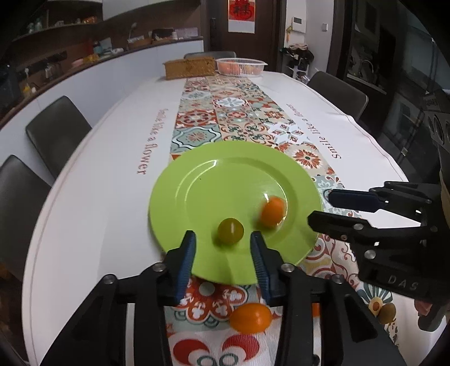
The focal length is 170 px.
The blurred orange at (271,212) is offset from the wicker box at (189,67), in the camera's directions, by 0.219 meters right, 0.632 meters down and 0.492 meters back.
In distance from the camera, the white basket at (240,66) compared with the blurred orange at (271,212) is farther.
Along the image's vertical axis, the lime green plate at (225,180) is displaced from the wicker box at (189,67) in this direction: down.
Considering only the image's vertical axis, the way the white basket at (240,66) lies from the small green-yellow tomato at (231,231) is up.
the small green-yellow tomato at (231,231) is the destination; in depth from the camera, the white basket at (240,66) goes closer
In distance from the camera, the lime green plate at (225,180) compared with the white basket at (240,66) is closer.
